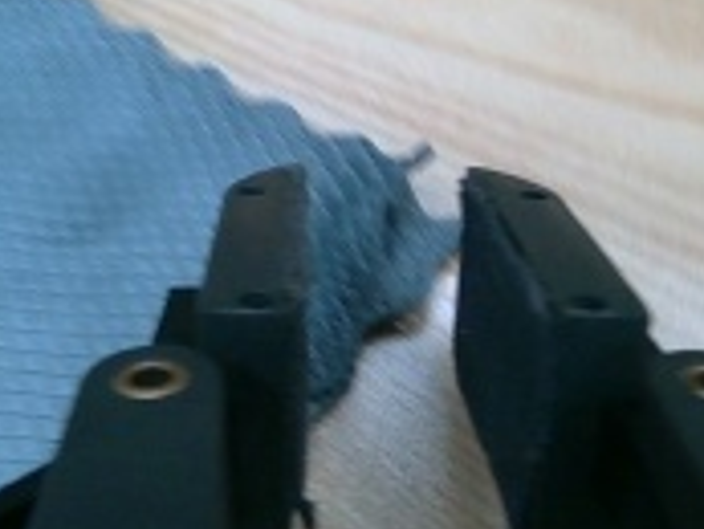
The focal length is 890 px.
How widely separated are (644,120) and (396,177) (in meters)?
0.049

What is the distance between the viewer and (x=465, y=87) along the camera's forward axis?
14.0 centimetres

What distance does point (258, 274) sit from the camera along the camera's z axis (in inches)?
2.95

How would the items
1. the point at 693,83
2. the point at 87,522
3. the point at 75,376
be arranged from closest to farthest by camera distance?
the point at 87,522 < the point at 75,376 < the point at 693,83

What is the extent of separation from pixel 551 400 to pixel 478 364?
0.060 feet

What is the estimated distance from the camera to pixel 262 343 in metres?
0.071

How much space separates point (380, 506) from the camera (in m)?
0.111

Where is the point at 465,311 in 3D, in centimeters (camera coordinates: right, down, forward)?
(1.2, 0.5, 9.4)

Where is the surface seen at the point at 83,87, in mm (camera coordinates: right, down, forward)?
(-37, -24, 119)

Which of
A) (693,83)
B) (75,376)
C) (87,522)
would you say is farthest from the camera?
(693,83)

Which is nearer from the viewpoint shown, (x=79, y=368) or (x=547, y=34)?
(x=79, y=368)

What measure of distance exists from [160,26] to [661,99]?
8.3cm

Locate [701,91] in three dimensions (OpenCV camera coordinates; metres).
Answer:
(0.054, -0.027, 0.139)

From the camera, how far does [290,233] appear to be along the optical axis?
0.081m

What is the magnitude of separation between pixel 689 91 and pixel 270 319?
0.313 ft

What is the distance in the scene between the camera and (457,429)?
115 millimetres

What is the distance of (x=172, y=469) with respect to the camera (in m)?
0.060

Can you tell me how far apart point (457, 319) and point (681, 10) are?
8.2 centimetres

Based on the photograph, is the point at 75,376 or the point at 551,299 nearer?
the point at 551,299

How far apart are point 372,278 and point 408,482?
1.10 inches

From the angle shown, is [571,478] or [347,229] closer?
[571,478]

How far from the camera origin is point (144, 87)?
11.9 cm

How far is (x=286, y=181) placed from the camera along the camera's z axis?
0.295ft
